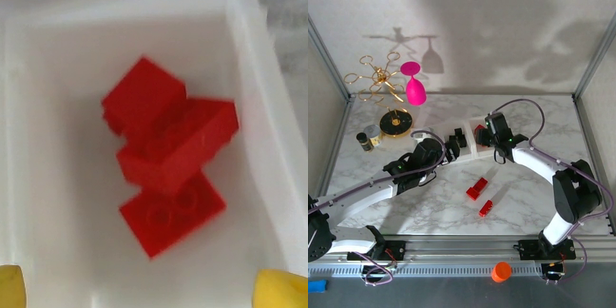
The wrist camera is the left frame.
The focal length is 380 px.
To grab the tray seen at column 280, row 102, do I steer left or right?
right
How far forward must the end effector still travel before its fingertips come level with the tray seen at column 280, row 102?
7.3cm
